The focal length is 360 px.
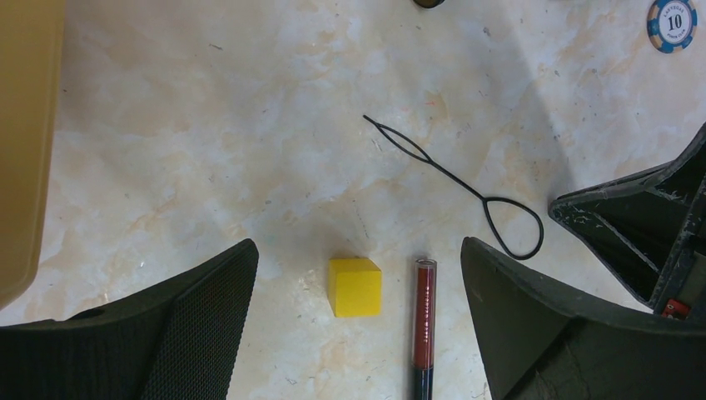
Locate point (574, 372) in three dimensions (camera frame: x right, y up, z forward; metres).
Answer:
(0.043, -0.034, 0.071)

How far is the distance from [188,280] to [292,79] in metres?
0.131

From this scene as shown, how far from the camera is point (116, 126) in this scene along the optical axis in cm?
17.8

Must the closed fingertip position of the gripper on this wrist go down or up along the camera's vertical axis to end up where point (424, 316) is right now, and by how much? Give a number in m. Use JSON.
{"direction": "down", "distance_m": 0.051}

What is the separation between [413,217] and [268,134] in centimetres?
9.7

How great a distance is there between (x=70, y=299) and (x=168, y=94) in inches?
4.57

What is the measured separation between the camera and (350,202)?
21.0 cm

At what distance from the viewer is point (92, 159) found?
17.8cm

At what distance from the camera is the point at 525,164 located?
234 mm

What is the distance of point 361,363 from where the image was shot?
0.222 metres

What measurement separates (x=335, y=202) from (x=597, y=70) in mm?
197

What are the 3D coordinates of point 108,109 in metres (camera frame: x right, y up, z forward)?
(-0.124, 0.045, 0.177)

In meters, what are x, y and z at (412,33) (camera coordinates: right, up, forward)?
(0.031, 0.096, 0.208)

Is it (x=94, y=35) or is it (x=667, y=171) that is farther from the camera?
(x=94, y=35)

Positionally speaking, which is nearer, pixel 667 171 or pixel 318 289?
pixel 667 171

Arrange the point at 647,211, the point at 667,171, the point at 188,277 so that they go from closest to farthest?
the point at 188,277
the point at 667,171
the point at 647,211

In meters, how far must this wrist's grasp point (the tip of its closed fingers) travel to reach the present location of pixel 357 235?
0.064

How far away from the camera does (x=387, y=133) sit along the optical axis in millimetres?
211

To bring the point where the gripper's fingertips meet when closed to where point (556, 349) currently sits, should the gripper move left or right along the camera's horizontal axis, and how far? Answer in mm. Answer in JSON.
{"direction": "right", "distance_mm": 43}

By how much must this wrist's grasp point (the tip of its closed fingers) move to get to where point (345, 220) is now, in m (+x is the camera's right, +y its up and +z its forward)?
(-0.008, 0.007, 0.061)

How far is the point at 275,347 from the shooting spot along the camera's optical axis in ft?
0.685

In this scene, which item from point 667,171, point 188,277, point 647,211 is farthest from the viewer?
point 647,211

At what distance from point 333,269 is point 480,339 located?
90 mm

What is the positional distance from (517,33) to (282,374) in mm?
252

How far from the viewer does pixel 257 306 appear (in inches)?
8.02

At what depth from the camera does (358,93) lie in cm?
20.4
